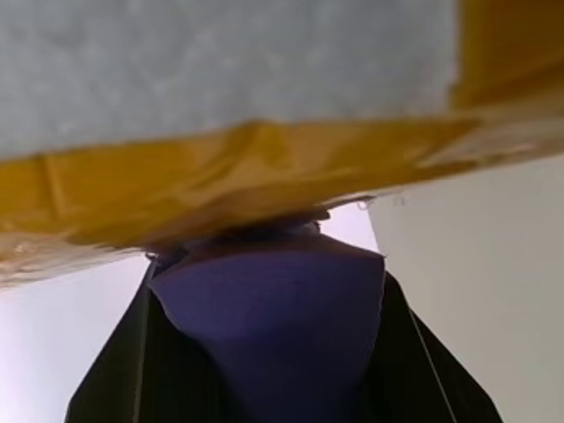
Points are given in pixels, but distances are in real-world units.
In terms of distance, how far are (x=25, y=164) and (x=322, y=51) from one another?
2.8cm

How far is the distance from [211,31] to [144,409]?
0.120 feet

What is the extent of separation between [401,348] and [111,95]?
41 millimetres

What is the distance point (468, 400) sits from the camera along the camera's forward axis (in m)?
0.070

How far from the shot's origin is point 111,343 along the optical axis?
0.222 feet

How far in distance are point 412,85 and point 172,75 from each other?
0.020 meters

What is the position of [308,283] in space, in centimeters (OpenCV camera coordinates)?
(0.2, 0.7, 6.5)

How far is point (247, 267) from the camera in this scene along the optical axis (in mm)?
64

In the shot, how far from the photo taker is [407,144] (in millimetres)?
62

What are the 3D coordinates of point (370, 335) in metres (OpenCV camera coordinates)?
(0.009, 0.013, 0.068)

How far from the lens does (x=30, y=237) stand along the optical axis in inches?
2.47

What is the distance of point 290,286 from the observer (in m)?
0.065

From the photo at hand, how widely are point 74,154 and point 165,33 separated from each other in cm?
1.5

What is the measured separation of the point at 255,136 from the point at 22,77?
2.1cm

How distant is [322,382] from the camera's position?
6.9 cm

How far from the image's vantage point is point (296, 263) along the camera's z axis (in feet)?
0.211

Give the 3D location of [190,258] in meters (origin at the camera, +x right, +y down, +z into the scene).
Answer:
(-0.009, 0.005, 0.066)

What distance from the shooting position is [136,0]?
47 millimetres
